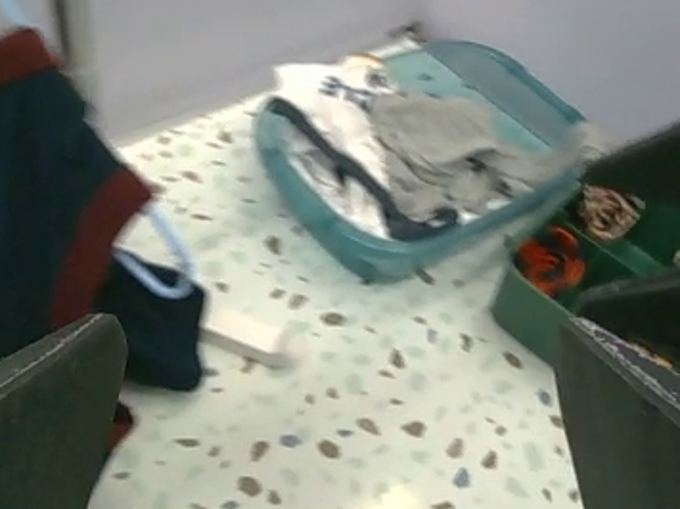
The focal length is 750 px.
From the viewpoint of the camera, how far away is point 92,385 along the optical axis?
13.5 cm

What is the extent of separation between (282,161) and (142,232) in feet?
0.502

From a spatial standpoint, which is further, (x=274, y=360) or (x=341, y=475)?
(x=274, y=360)

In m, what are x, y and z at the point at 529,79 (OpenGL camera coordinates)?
(0.228, 0.210, -0.875)

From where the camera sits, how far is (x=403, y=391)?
673mm

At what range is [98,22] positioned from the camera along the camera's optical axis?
71.6 cm

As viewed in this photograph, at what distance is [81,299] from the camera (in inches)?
13.45

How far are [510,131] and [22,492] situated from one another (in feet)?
2.787

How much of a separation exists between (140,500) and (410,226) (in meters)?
0.320

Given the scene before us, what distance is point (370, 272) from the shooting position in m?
0.734

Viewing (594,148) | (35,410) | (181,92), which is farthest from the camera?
(181,92)

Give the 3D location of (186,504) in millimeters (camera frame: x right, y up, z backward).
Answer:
(-114, -187, -579)

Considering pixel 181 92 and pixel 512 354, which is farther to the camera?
pixel 181 92

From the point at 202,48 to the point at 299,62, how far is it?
170 millimetres

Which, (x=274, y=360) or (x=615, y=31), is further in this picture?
(x=615, y=31)

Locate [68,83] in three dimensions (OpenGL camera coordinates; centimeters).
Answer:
(-10.2, 6.5, -28.3)

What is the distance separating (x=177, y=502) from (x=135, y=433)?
66 millimetres

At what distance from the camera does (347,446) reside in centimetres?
63.0

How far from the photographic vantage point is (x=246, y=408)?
2.088ft

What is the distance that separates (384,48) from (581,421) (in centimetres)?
97.1

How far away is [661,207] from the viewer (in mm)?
789

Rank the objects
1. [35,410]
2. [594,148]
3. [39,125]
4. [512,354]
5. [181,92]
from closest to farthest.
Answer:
[35,410] → [39,125] → [512,354] → [594,148] → [181,92]

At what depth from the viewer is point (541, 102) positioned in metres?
0.866
